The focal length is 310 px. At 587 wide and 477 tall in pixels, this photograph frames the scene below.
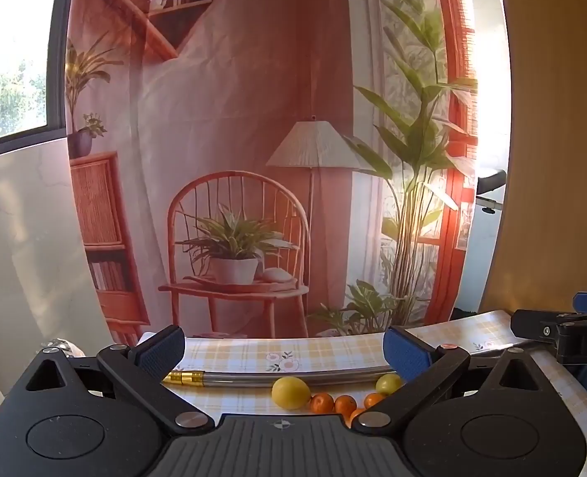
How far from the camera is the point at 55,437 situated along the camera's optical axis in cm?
4.0

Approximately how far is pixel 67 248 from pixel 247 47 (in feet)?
3.204

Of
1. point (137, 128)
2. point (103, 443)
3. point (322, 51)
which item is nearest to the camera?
point (103, 443)

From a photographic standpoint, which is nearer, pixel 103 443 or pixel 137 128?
pixel 103 443

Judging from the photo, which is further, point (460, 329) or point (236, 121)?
point (236, 121)

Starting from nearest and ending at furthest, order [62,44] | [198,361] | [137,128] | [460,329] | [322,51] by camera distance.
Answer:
[198,361]
[460,329]
[322,51]
[137,128]
[62,44]

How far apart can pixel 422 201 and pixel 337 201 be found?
0.799 feet

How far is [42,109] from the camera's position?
89.7 centimetres

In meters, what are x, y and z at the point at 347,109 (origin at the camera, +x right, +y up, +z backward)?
(0.137, 0.330, -0.738)

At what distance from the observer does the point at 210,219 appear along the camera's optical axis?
2.749ft

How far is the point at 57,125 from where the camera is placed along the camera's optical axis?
3.069 ft

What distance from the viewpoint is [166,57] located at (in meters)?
0.681

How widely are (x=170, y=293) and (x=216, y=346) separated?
0.388 meters

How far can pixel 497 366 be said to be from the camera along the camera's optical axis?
0.074 m

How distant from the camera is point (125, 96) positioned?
71.1cm

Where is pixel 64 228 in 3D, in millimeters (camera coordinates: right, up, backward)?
(-878, 52, -963)

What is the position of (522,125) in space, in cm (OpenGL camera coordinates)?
(56.4, 28.4, -57.3)

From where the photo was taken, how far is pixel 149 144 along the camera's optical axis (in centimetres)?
76.1

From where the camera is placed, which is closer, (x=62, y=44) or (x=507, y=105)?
(x=507, y=105)

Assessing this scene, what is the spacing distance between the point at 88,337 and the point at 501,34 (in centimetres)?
188.4

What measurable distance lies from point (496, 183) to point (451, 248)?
0.329m

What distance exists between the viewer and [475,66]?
2.221 feet

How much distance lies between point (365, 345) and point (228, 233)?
1.552ft
